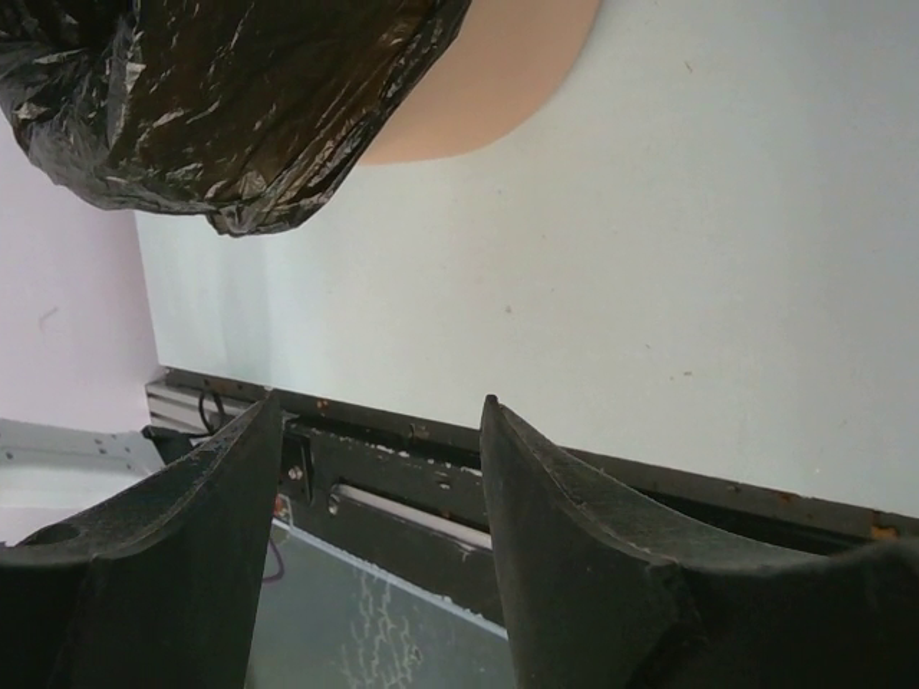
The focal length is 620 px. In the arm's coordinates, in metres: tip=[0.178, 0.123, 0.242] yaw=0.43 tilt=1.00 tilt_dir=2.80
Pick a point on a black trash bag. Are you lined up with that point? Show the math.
Black trash bag: at (191, 106)
Going straight down, the gripper lands at: (736, 294)
Gap right in the image ≈ -0.091 m
Gap up in the image ≈ 0.077 m
Image right, in the arm's axes = (cos(yaw), sin(yaw)) = (cos(0.43), sin(0.43)) = (0.909, 0.417)
Image up, in the arm's axes = (-sin(yaw), cos(yaw)) = (-0.417, 0.909)
Move = gap right × image right + gap up × image up = -0.091 × (0.909, 0.417) + 0.077 × (-0.417, 0.909) = (-0.115, 0.032) m
Target = tip + move = (0.178, 0.123) + (-0.115, 0.032) = (0.063, 0.155) m
Distance to move = √((-0.115)² + 0.032²) = 0.119 m
Lined up (within 0.02 m)? 0.119 ≥ 0.02, so no
